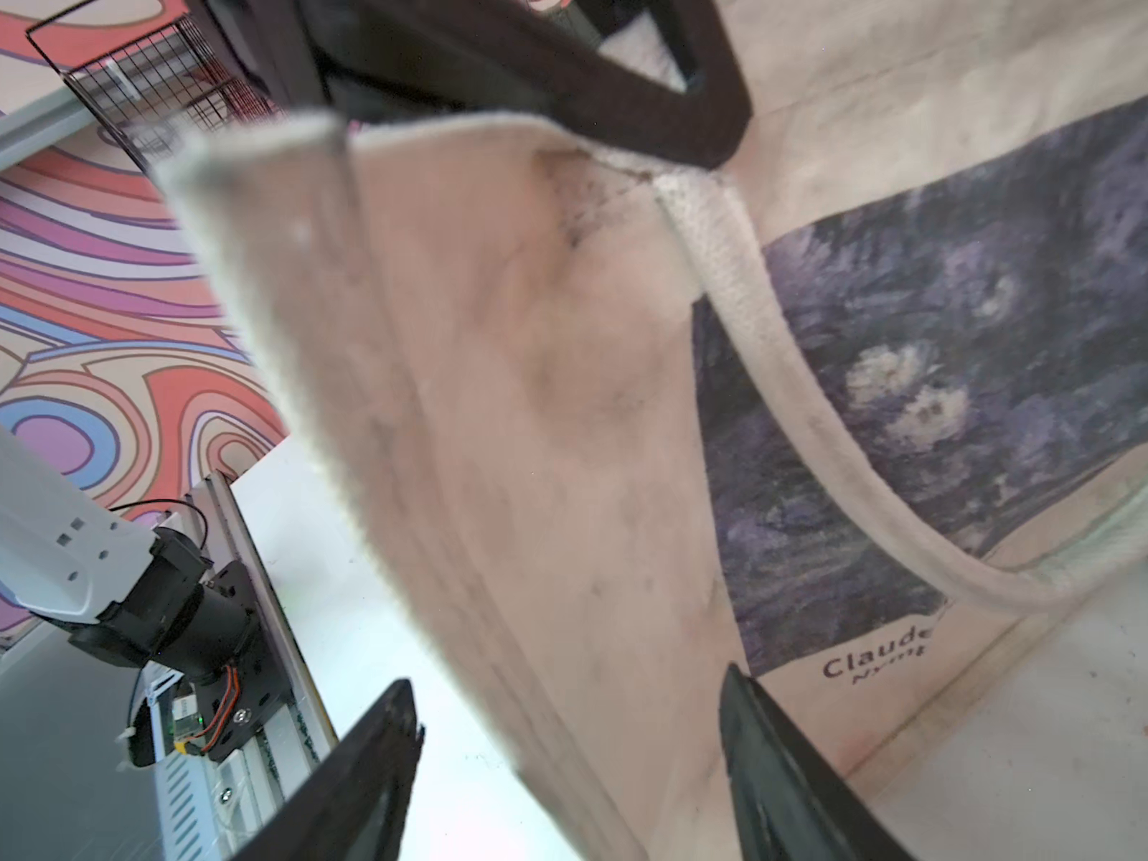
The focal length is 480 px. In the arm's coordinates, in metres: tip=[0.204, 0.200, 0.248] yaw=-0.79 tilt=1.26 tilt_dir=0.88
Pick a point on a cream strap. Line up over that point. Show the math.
Cream strap: pixel (767, 358)
Spot straight below the gripper: (710, 859)
Gap right in the picture: about 0.052 m
Gap up in the picture: about 0.061 m
Picture right, in the arm's axes = (cos(yaw), sin(yaw)) = (cos(-0.79), sin(-0.79)) = (0.704, -0.710)
Picture up, in the arm's axes = (-sin(yaw), cos(yaw)) = (0.710, 0.704)
Move = gap right * picture right + gap up * picture up = 0.052 * (0.704, -0.710) + 0.061 * (0.710, 0.704) = (0.080, 0.006) m
Goal = tip + move = (0.204, 0.200) + (0.080, 0.006) = (0.284, 0.206) m
Length of the move = sqrt(0.080^2 + 0.006^2) = 0.080 m
Lined up before the move (within 0.02 m)? 0.080 >= 0.02, so no
